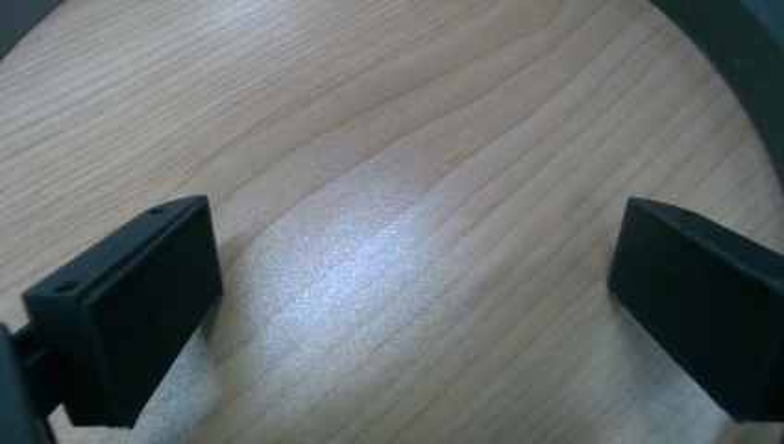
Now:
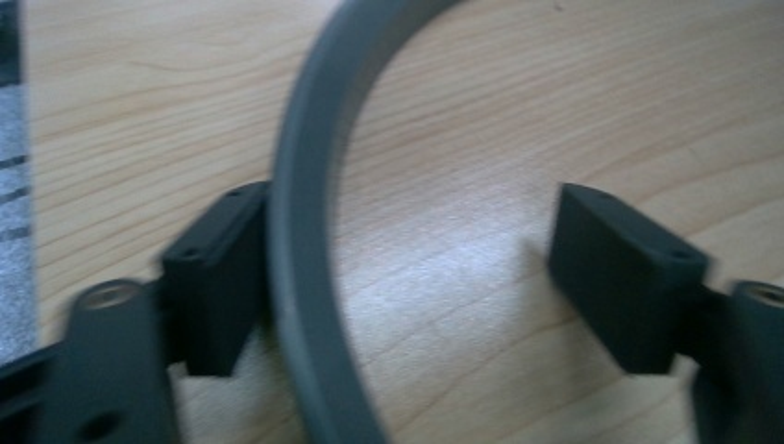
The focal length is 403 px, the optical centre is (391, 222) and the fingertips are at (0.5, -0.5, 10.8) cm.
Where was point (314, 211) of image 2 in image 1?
out of view
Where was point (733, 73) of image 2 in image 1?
[391, 6]
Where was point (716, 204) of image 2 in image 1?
[353, 149]
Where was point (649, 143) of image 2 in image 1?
[292, 98]
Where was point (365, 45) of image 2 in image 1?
out of view
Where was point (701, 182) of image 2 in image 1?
[342, 128]
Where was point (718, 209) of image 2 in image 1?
[354, 154]
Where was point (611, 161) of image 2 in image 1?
[246, 128]
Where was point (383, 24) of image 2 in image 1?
out of view
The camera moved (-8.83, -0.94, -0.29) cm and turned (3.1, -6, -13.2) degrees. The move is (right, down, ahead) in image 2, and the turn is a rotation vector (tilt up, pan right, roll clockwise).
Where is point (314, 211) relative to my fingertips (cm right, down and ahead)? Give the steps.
Same point in image 1: out of view, so can't triangulate
Depth ≈ 8.2 cm
Right of the camera = (x − centre x) × depth ÷ focal length = (314 − 391) × 8.2 ÷ 403 = -1.6 cm
Down from the camera = (y − centre y) × depth ÷ focal length = (211 − 222) × 8.2 ÷ 403 = -0.2 cm
Offset = (right, down, depth) − fingertips = (-1.6, -0.2, 8.2) − (0.5, -0.5, 10.8) = (-2.1, 0.3, -2.6) cm
Between the fingers? maybe
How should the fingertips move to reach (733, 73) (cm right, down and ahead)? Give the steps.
Same point in image 1: (391, 6)
Lens distortion: small
Without the rotation = (391, 6) rotated by (-3.1, 6, 13.2) degrees = (479, 41)
Shift in x = 479 − 733 = -254 px
Pixels from centre = 479 − 391 = 88 px
Depth = (focal length × move right − pixels from centre × move ahead) ÷ shift = (403 × (-8.83) − 88 × (-0.29)) ÷ (-254) = (-3558.49 − (-25.52)) ÷ (-254) = -3532.97 ÷ (-254) = 13.9 cm
Right of the camera = (x − centre x) × depth ÷ focal length = (733 − 391) × 13.9 ÷ 403 = 11.8 cm
Down from the camera = (y − centre y) × depth ÷ focal length = (73 − 222) × 13.9 ÷ 403 = -5.1 cm
Offset = (right, down, depth) − fingertips = (11.8, -5.1, 13.9) − (0.5, -0.5, 10.8) = (11.3, -4.6, 3.1) cm
Between the fingers? no
